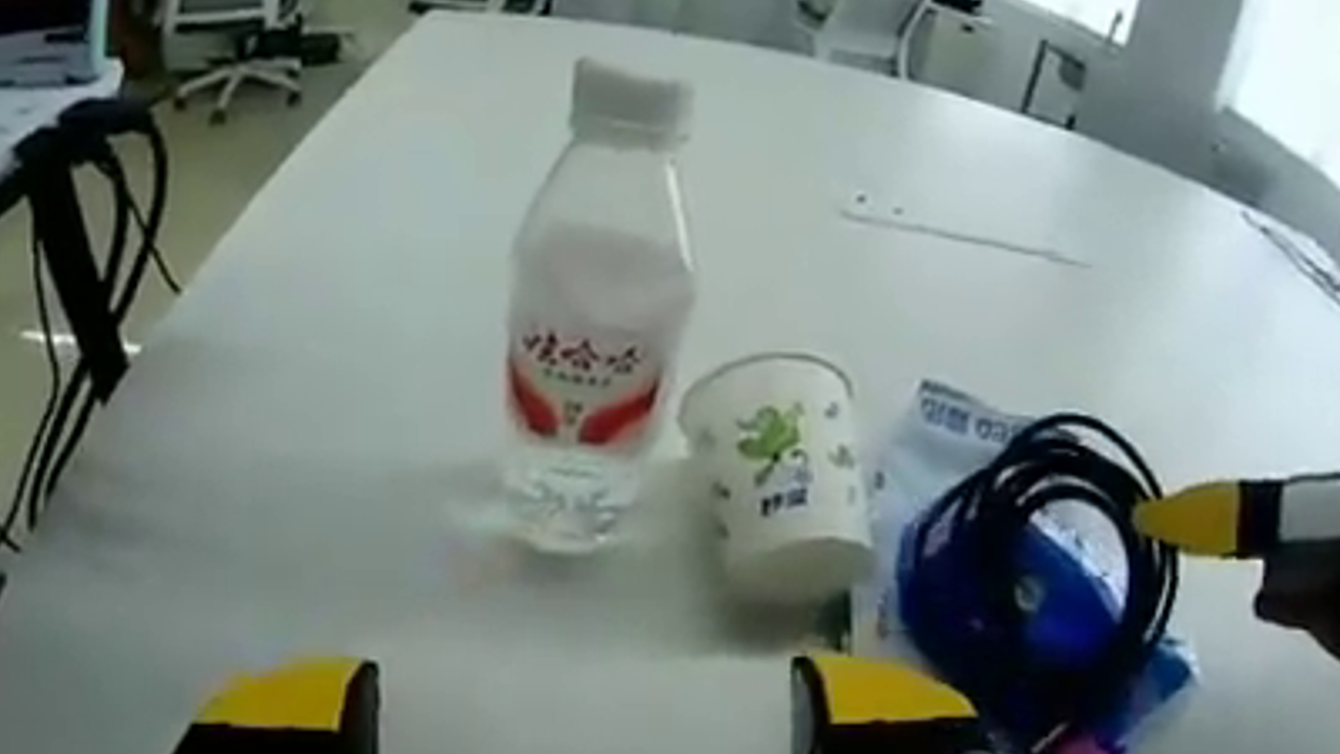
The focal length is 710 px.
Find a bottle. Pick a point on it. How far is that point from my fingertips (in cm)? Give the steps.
Where the fingertips would meet: at (573, 629), depth ≈ 12.4 cm
Bottle: at (601, 309), depth ≈ 18.8 cm
Forward = object depth − fingertip depth = 18.8 − 12.4 = 6.4 cm
Right of the fingertips ≈ 0.6 cm
Down from the fingertips ≈ -6.3 cm
Total distance = √(forward² + right² + down²) = √(6.4² + 0.6² + (-6.3)²) = 9.0 cm
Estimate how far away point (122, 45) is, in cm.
249.7
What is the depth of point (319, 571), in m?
0.235
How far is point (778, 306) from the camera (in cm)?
41.2
